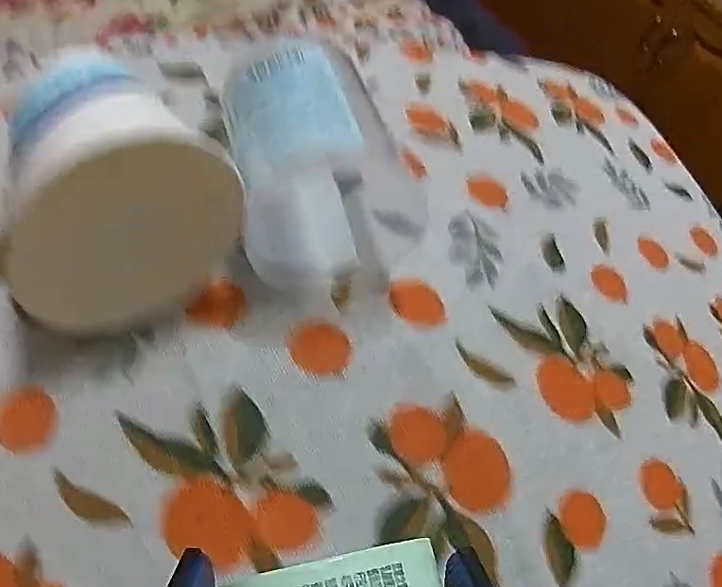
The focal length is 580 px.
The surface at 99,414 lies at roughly 0.157 m from the camera.
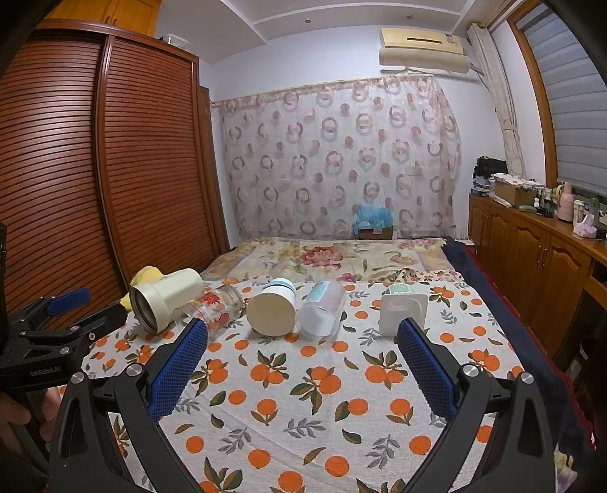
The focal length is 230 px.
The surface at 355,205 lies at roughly 2.109 m from the camera.
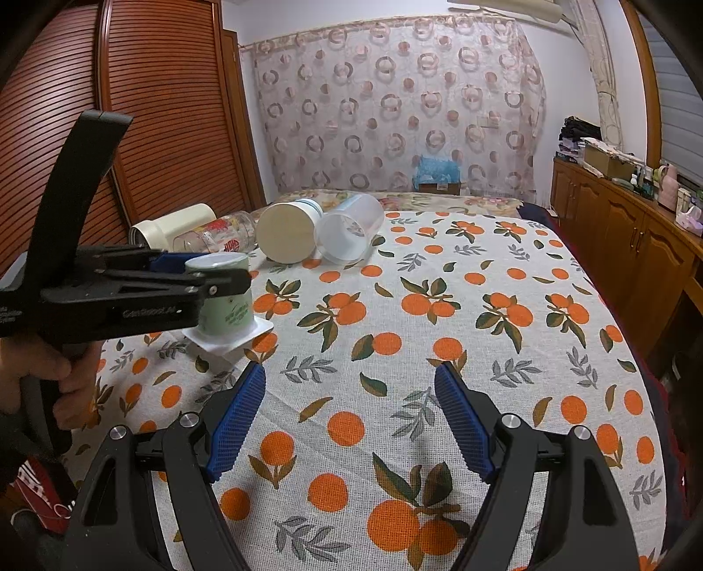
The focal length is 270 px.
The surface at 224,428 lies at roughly 0.071 m from the camera.
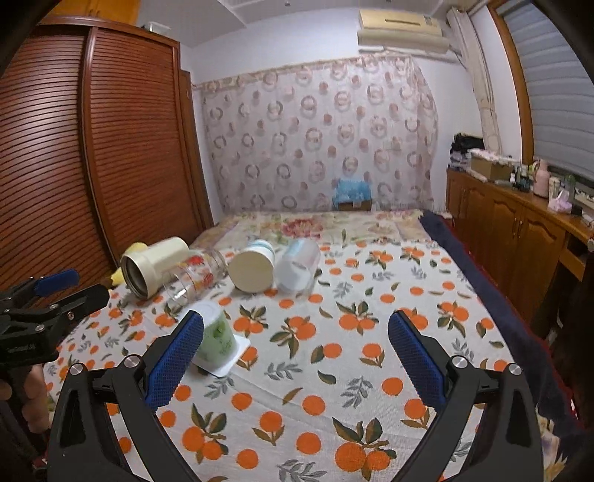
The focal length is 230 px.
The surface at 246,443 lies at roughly 0.140 m from the camera.
